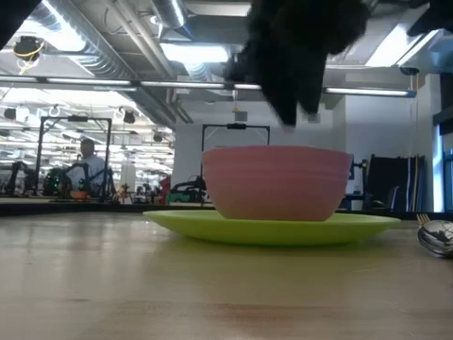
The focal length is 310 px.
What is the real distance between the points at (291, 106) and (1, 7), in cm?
35.2
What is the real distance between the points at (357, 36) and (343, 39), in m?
0.014
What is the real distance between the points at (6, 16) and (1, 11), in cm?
0.7
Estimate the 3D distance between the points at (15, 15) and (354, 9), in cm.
38.4
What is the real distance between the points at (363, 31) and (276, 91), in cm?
10.4
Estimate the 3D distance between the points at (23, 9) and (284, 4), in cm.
34.0
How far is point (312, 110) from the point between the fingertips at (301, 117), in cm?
1.6
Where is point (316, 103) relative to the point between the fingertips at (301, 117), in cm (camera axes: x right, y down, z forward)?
1.0, -0.9, -1.3
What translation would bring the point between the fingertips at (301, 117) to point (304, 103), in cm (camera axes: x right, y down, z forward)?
0.0, -0.8, -1.7
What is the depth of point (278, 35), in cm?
23.4
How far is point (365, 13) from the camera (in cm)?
28.6
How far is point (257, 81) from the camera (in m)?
0.279
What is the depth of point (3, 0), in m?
0.343
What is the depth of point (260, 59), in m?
0.275
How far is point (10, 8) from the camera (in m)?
0.353
